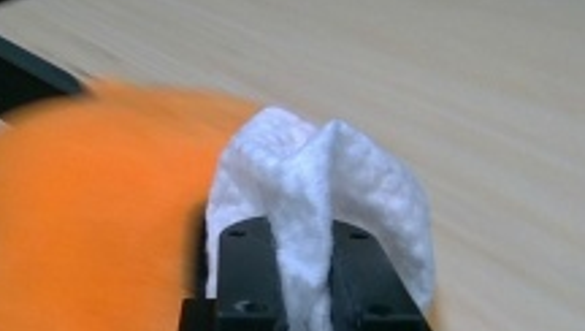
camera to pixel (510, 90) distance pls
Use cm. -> 32.8cm.
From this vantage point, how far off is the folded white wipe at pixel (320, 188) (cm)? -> 9.6cm.
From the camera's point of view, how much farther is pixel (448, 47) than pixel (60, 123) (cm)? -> 21.3cm.
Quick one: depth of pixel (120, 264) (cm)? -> 10.4cm.
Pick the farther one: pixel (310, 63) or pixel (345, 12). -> Pixel (345, 12).
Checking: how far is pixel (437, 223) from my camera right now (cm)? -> 24.5cm.
